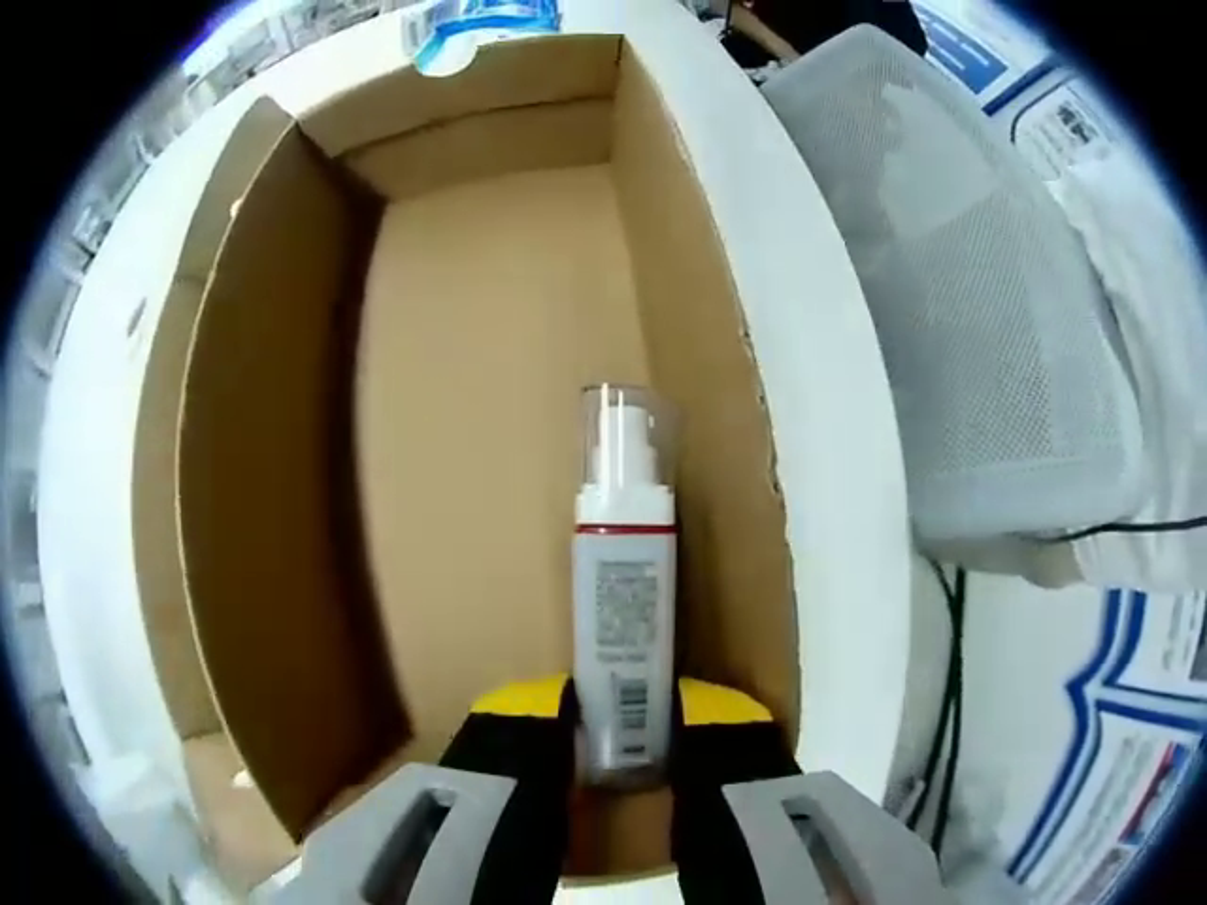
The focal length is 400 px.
Side to side, the width of the white bottle located at (627, 498) is about 2.5 cm.
Of the pair the brown cardboard box located at (459, 249) and the white bottle located at (627, 498), the one farther out is the brown cardboard box.
In the real scene, the brown cardboard box located at (459, 249) and the white bottle located at (627, 498) are separated by 15.1 cm, point to point.
